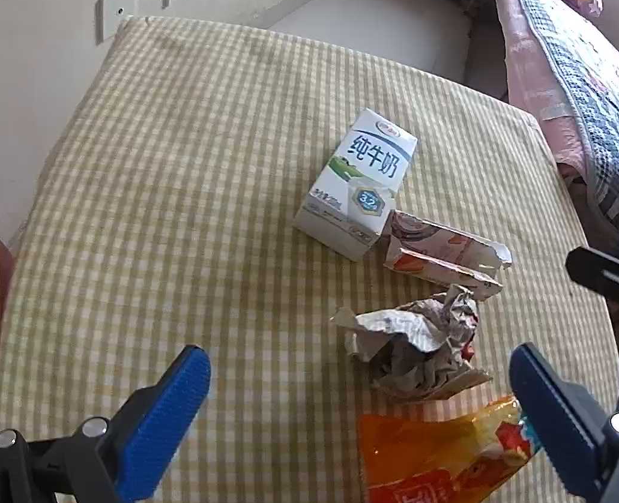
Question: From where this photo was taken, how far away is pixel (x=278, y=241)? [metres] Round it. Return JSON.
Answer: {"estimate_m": 0.25}

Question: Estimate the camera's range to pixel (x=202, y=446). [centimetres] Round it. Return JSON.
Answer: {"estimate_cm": 18}

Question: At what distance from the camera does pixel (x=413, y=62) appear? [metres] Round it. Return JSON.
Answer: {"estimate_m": 1.28}

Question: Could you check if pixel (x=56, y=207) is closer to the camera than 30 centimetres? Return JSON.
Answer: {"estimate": true}

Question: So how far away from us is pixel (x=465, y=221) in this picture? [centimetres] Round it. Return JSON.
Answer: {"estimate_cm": 30}

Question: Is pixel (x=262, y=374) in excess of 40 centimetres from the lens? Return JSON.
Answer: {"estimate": false}

